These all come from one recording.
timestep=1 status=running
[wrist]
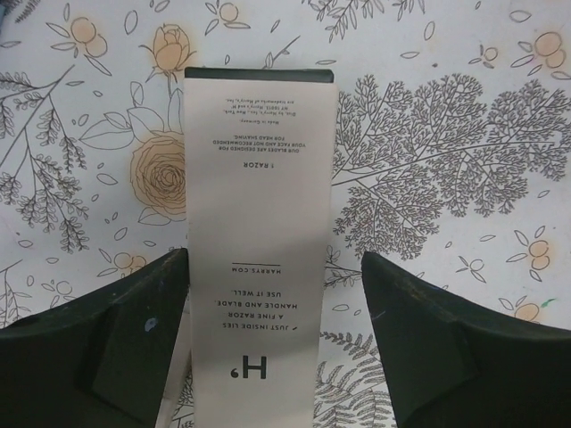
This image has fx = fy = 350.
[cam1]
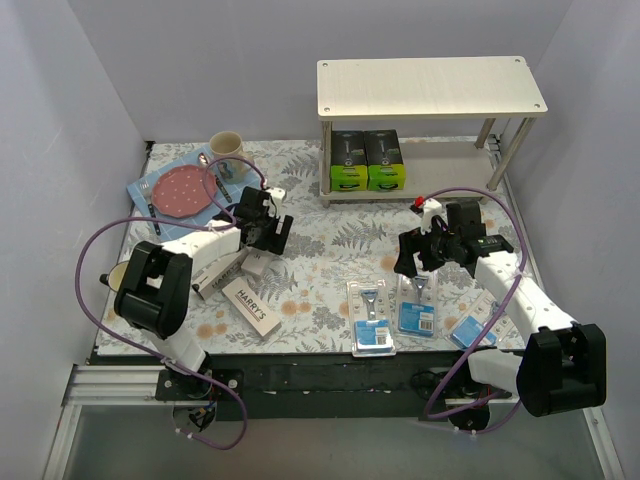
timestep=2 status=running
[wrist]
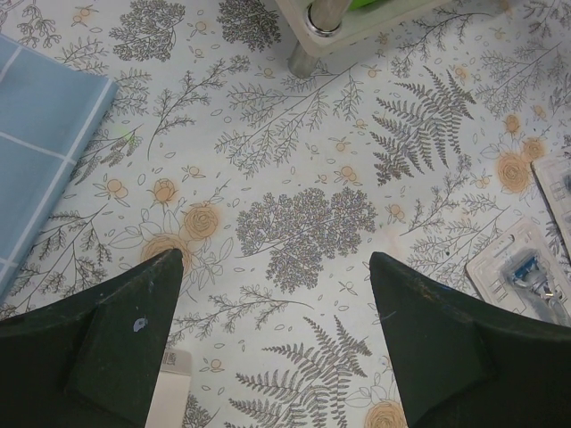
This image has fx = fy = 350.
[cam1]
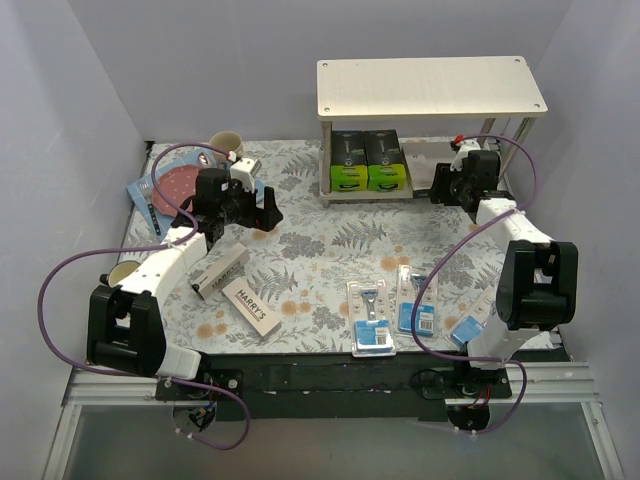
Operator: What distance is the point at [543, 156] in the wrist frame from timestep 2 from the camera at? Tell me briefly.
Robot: About 0.387m.
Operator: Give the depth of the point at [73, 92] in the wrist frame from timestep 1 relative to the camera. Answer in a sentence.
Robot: That's 0.157m.
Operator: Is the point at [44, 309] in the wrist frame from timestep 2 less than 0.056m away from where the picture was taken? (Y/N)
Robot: N
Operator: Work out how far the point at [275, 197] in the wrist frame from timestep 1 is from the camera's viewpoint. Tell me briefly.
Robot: 0.135m or so.
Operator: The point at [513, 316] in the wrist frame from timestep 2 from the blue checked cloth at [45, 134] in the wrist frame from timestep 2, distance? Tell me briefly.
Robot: Looks like 0.309m.
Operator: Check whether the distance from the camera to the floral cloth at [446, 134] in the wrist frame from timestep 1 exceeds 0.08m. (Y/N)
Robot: Y
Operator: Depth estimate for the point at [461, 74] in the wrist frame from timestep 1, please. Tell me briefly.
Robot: Roughly 0.154m.
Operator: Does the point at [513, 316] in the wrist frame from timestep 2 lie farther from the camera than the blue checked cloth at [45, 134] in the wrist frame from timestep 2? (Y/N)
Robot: N
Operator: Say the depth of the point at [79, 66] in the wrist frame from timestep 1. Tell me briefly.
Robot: About 0.154m from the camera.
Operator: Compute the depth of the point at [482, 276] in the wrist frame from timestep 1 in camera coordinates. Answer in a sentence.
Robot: The point at [482, 276] in the wrist frame from timestep 1 sits about 0.179m away.
